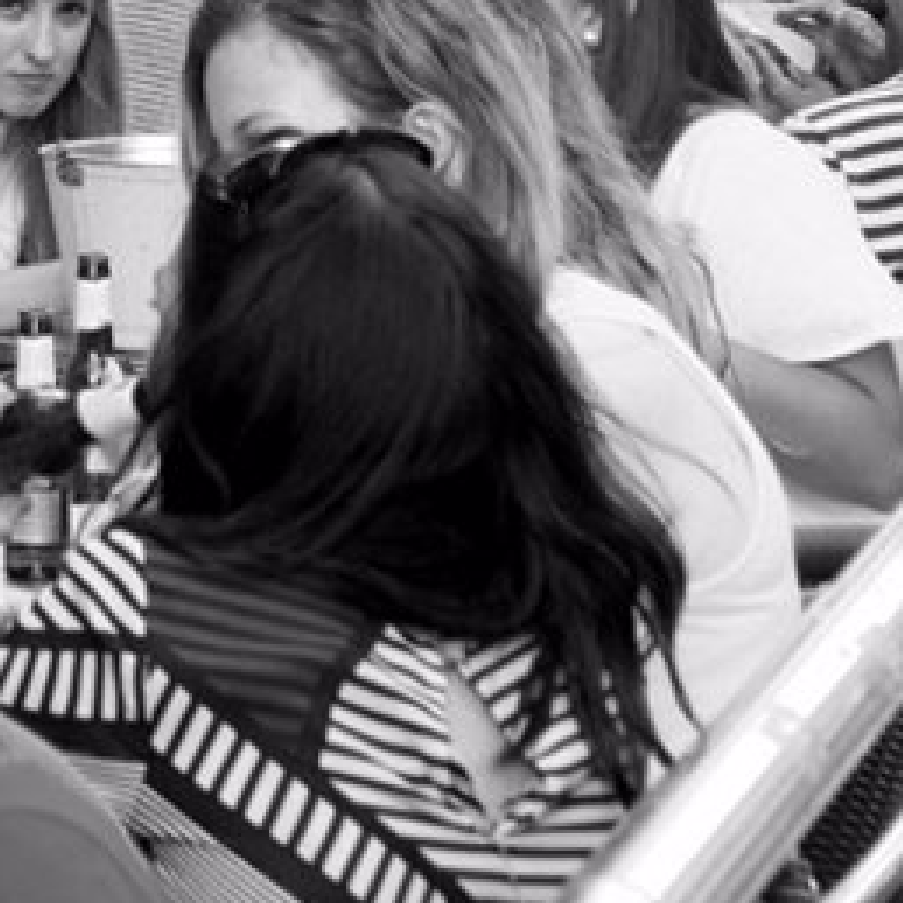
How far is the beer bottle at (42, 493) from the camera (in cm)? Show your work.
Endpoints: (43, 316), (33, 589)
Physical size ≈ 26.3 cm
Apparent size = √((43 − 33)² + (589 − 316)²) = 273 px
Focal length ≈ 5010 px
Distance = focal length × physical size / apparent size = 5010 × 26.3 / 273 = 482.6 cm
